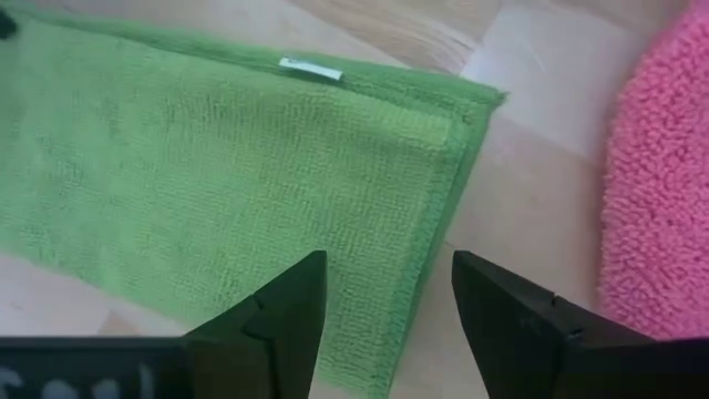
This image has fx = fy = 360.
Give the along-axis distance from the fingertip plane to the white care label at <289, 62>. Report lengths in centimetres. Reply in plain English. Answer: The white care label at <289, 62>: 4.3 cm.
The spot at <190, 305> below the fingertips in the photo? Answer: Yes.
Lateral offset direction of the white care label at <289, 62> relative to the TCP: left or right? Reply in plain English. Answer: The answer is left.
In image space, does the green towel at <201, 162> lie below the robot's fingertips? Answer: No.
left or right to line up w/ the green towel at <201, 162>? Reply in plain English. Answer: I'm going with left.
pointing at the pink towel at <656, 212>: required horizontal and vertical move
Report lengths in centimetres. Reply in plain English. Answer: About 7.2 cm right and 1.9 cm up.
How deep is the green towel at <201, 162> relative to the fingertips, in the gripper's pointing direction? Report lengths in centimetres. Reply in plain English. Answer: Close to 3.8 cm.
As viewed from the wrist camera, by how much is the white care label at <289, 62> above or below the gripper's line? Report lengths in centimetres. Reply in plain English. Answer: Roughly 5.7 cm up.
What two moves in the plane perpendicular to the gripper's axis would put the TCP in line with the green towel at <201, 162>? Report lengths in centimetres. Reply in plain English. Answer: Move the gripper 7.0 cm left and 2.1 cm up.
